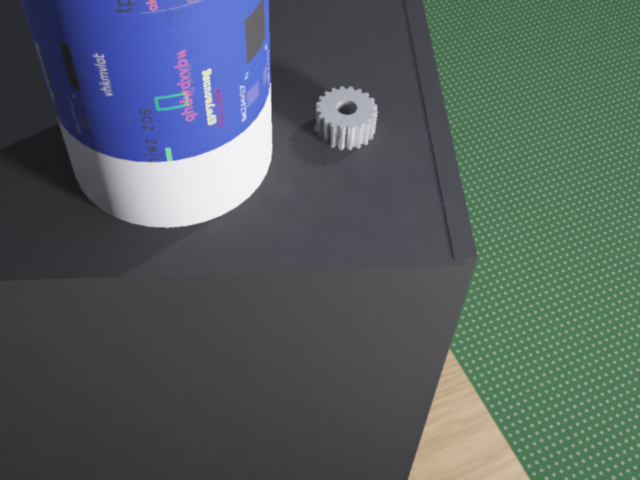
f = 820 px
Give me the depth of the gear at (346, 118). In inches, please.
14.4
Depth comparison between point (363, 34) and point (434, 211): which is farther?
point (363, 34)
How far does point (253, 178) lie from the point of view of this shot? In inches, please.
13.7
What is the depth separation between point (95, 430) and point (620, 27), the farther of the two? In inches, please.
87.3
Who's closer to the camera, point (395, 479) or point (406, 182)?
point (406, 182)
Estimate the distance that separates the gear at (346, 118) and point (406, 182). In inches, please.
1.5
